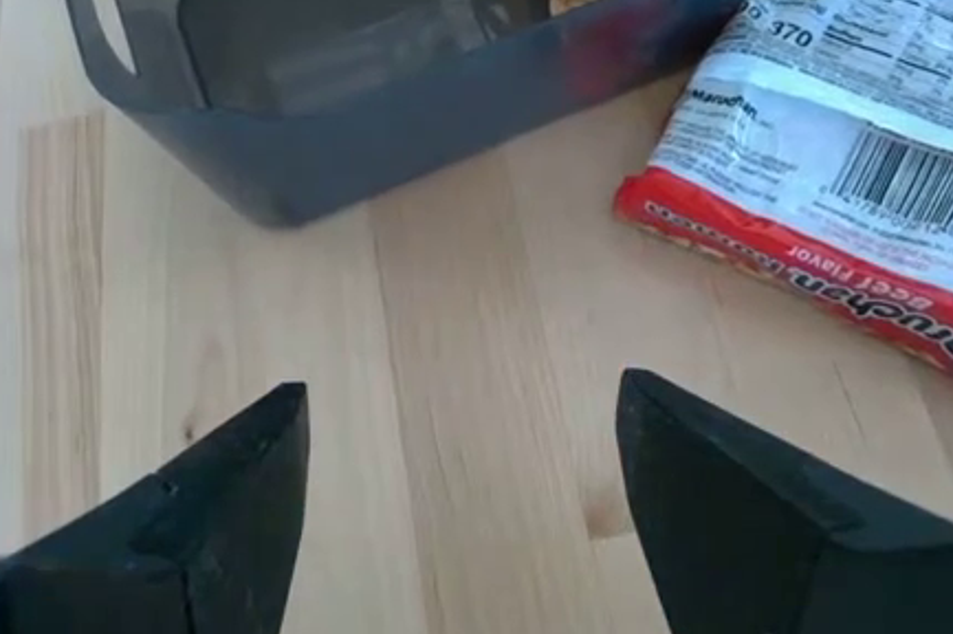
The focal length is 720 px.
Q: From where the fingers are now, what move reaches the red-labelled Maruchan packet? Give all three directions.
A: Right by 11.4 cm, up by 2.3 cm and forward by 8.9 cm
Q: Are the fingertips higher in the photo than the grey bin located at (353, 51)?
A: No
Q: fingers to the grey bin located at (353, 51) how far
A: Around 18.3 cm
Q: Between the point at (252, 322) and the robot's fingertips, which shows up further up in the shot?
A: The point at (252, 322)
